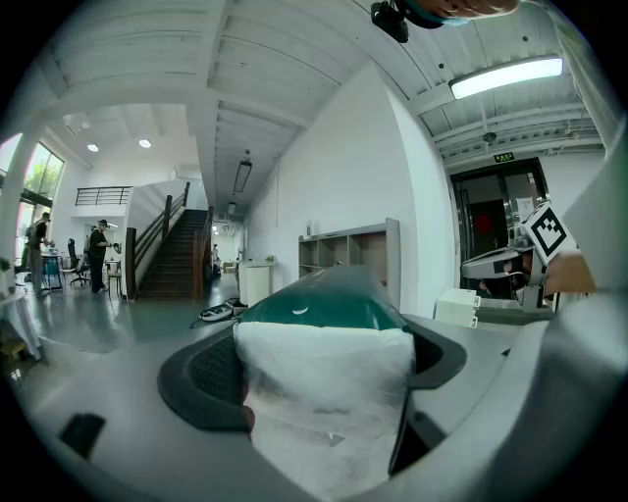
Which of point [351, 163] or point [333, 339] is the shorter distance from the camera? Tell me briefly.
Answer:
That would be point [333, 339].
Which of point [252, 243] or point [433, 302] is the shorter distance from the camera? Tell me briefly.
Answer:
That would be point [433, 302].
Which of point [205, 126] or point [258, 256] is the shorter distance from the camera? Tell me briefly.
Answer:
That would be point [205, 126].
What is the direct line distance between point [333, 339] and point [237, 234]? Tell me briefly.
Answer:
Around 5.79 meters.
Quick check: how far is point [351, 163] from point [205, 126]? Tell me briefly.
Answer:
It comes to 1.92 meters.
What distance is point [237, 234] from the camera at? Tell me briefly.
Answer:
Around 5.08 meters.
